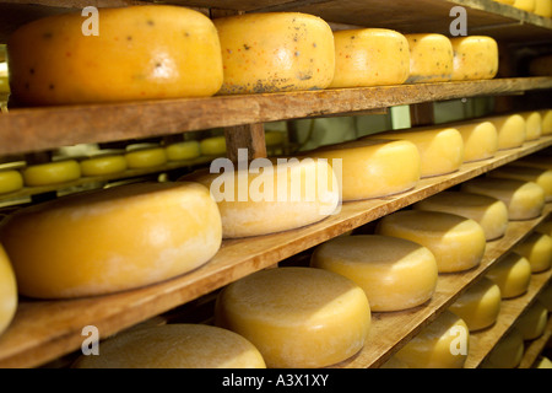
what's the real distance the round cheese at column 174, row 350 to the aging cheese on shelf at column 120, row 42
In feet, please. 1.9 ft
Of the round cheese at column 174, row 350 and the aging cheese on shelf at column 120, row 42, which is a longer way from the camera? the round cheese
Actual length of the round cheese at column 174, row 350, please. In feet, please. 1.1 ft
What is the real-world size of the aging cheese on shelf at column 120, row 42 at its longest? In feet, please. 1.1 ft
